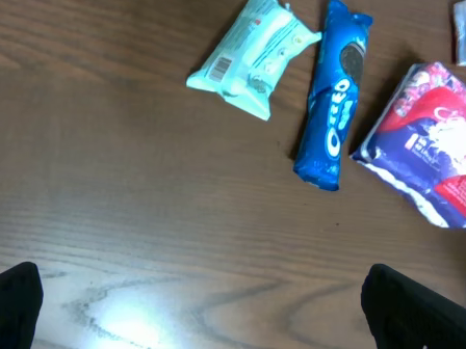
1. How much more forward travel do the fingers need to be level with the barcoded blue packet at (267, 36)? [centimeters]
26.3 centimetres
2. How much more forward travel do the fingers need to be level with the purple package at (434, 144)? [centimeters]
23.1 centimetres
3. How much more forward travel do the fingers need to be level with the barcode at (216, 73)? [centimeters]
24.4 centimetres
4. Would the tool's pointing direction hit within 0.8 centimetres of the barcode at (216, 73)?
no
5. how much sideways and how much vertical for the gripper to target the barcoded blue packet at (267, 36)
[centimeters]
6.3 centimetres right, then 4.0 centimetres up
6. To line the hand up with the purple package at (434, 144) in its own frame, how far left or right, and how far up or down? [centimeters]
22.8 centimetres right, then 5.6 centimetres down
